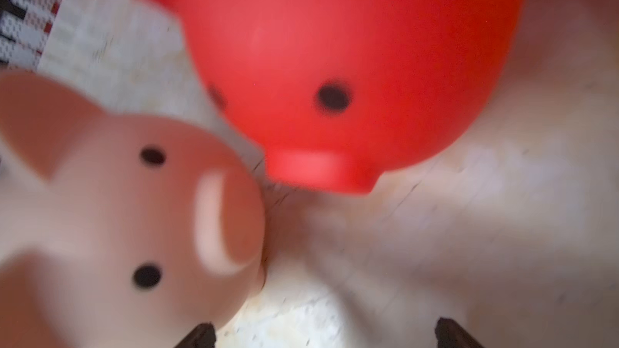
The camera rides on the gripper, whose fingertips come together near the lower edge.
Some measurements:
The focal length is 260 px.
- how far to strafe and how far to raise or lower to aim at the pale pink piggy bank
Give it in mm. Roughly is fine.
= left: 66 / up: 38
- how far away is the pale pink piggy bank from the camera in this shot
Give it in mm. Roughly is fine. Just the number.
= 81
